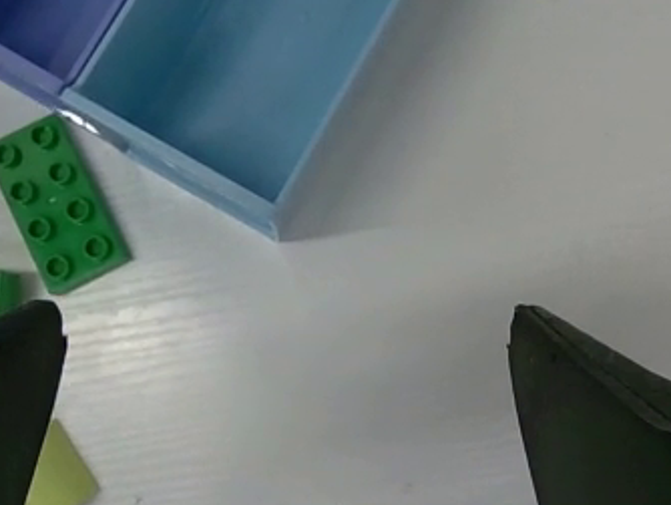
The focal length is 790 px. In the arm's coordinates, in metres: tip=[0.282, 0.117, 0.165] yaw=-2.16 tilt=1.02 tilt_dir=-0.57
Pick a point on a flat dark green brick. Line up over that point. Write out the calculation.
Flat dark green brick: at (57, 204)
Going straight down, the gripper lands at: (312, 332)
Error right in the image ≈ -0.097 m
Error up in the image ≈ 0.047 m
Image right, in the arm's axes = (cos(yaw), sin(yaw)) = (cos(-2.16), sin(-2.16)) = (-0.556, -0.831)
Image up, in the arm's axes = (-sin(yaw), cos(yaw)) = (0.831, -0.556)
Move = error right · image right + error up · image up = -0.097 · (-0.556, -0.831) + 0.047 · (0.831, -0.556) = (0.093, 0.054) m
New position = tip + move = (0.282, 0.117) + (0.093, 0.054) = (0.375, 0.171) m
Distance to move = √(0.093² + 0.054²) = 0.108 m
Lined up before moving (within 0.02 m)? 0.108 ≥ 0.02, so no
